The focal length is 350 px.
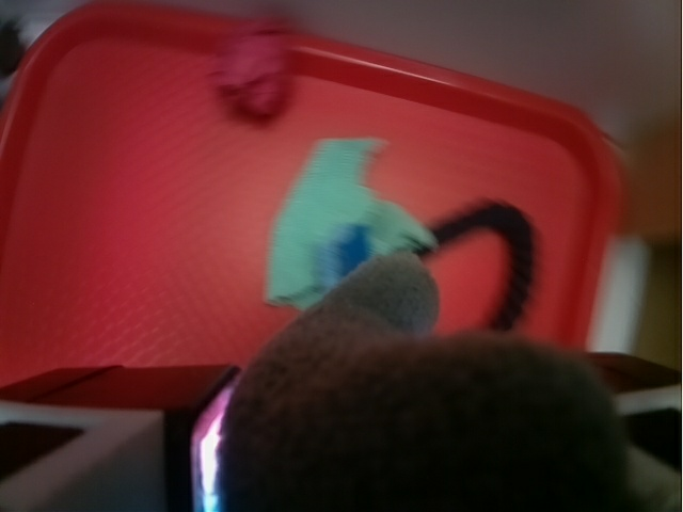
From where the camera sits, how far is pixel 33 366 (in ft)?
0.823

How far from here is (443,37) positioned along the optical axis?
230 mm

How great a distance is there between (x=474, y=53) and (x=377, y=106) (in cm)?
7.5

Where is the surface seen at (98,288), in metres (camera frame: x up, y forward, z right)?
(-0.020, 0.255, -0.168)

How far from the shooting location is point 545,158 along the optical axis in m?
0.260

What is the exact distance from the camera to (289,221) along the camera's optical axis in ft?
0.829

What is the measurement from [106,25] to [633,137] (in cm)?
41.1

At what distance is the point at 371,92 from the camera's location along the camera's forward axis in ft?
0.846

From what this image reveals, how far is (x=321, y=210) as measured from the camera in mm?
252

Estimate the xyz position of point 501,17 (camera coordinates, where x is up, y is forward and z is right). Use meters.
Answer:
(0.153, 0.206, 0.111)

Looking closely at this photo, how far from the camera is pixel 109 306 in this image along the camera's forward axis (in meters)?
0.255

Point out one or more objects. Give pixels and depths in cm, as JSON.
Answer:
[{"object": "red tray", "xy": [127, 236], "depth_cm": 25.6}]

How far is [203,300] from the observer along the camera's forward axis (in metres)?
0.257

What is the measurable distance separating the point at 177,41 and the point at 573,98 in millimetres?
299

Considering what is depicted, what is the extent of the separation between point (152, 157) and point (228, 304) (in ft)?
0.405
